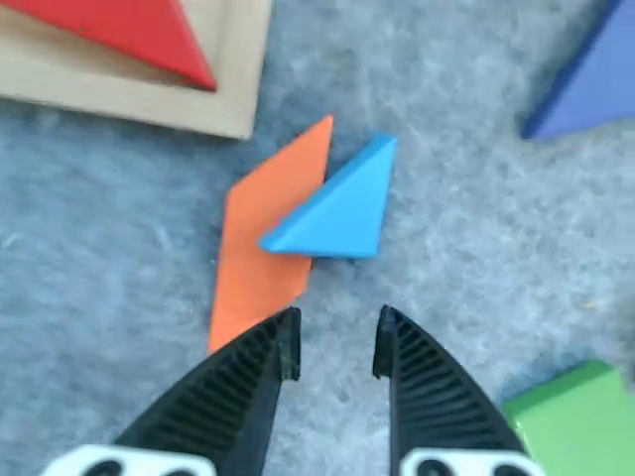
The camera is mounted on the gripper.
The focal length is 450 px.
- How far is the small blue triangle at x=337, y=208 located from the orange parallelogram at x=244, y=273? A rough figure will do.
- The distance from the small blue triangle at x=337, y=208 to the orange parallelogram at x=244, y=273 is 0.03 m.
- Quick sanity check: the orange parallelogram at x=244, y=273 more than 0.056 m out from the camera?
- Yes
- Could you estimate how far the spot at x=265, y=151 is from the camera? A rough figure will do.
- In camera coordinates, the spot at x=265, y=151 has a depth of 0.13 m.
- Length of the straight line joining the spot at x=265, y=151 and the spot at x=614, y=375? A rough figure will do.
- A straight line from the spot at x=265, y=151 to the spot at x=614, y=375 would be 0.12 m long.
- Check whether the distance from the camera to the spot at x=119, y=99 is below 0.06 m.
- No
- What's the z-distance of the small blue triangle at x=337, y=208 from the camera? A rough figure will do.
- From where the picture was taken, the small blue triangle at x=337, y=208 is about 0.12 m away.
